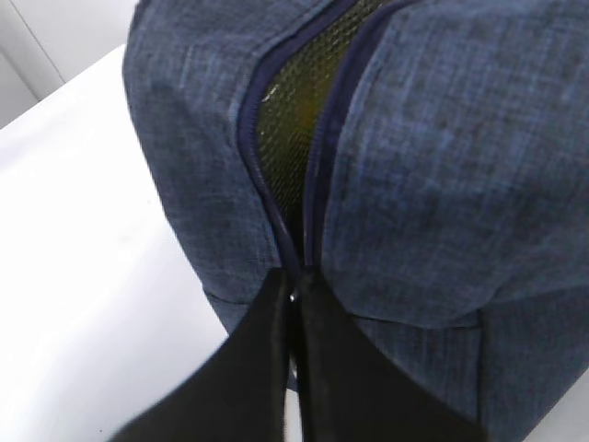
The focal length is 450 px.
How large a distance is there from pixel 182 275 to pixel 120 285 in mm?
49

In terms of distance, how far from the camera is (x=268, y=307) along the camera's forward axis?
0.094m

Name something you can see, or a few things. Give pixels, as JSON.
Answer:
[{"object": "bag", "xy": [460, 165]}]

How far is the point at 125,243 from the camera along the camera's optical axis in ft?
1.147

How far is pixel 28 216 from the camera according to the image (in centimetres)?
42.0

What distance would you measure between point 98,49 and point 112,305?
588mm

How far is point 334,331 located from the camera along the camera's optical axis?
8.6cm

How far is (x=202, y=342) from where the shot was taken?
264mm

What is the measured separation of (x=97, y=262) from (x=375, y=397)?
323 millimetres

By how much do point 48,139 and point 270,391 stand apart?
1.794 feet

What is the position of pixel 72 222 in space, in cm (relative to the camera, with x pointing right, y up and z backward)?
(-19.3, -1.5, -39.2)

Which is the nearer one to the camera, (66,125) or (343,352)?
(343,352)

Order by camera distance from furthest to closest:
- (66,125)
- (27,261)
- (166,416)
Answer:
(66,125)
(27,261)
(166,416)

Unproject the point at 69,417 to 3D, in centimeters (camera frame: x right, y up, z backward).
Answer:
(-12.8, -12.0, -25.6)

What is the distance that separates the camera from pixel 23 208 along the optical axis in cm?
43.4

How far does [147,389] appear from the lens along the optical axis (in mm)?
253

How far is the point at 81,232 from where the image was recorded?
377mm

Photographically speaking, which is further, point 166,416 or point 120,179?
point 120,179
